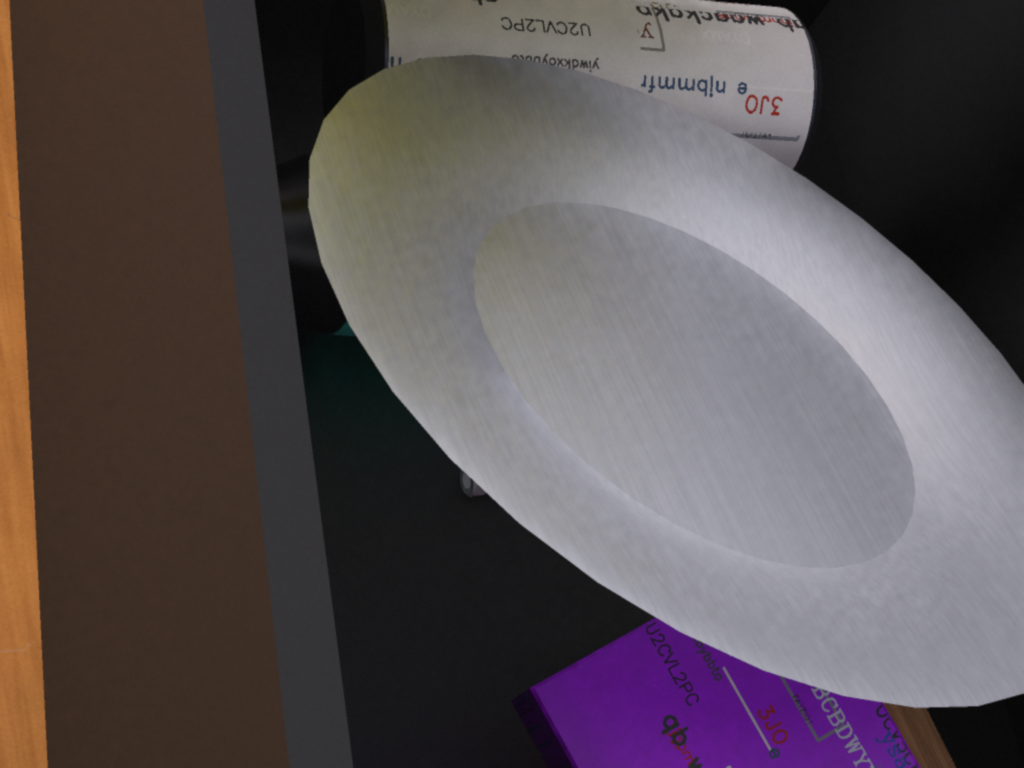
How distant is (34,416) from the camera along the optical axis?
1.664ft

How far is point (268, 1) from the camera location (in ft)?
2.030

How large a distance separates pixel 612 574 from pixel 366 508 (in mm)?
179

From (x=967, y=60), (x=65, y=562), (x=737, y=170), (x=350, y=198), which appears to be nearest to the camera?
(x=350, y=198)

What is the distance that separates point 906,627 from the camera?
0.407m

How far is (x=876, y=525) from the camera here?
0.444 meters

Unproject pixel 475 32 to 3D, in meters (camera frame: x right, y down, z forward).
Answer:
(-0.010, -0.093, 0.511)

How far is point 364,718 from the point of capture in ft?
1.650

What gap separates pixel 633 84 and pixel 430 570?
14.4 centimetres

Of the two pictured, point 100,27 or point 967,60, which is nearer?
point 100,27

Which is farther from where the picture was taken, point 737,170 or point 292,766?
point 737,170

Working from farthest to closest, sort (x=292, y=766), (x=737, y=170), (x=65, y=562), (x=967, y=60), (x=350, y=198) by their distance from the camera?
(x=967, y=60) → (x=737, y=170) → (x=65, y=562) → (x=350, y=198) → (x=292, y=766)

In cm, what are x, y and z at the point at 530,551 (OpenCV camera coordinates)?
(0.5, 4.7, 55.0)

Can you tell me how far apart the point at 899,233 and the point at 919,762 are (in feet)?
0.727

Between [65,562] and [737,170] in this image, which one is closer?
[65,562]

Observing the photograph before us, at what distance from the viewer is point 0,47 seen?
57.1 cm

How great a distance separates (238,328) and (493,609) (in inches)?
8.20

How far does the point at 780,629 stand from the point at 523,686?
0.156 meters

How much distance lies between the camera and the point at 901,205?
2.148 feet

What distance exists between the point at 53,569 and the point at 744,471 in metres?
0.171

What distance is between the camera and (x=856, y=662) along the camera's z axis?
15.18 inches

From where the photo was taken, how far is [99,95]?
460 millimetres

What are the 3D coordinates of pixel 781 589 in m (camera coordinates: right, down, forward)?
(0.055, 0.042, 0.398)
